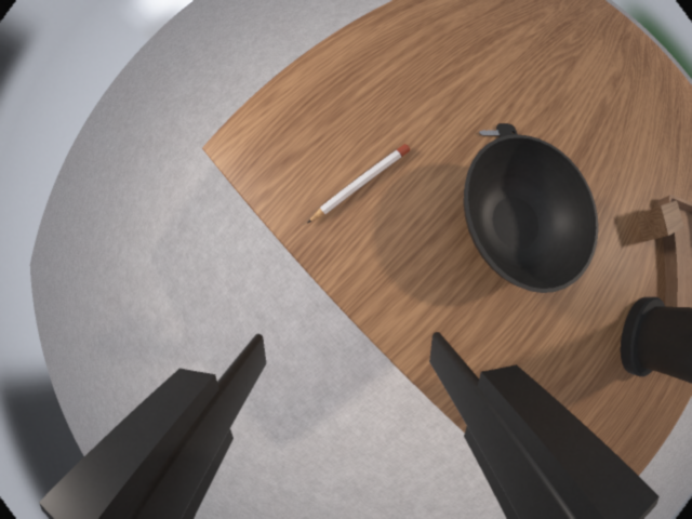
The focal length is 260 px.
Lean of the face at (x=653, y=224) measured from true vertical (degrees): 0
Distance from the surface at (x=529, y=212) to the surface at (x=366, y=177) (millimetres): 155
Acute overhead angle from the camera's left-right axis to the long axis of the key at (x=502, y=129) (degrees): 4
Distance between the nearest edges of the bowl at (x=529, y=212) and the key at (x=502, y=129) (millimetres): 38
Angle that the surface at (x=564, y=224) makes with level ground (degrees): 53
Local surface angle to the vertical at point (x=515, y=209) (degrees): 90
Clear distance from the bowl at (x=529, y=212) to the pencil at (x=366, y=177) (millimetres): 66
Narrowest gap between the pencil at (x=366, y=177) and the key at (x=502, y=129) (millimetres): 76
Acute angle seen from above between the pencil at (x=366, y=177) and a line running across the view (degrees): 36
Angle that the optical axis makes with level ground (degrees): 77
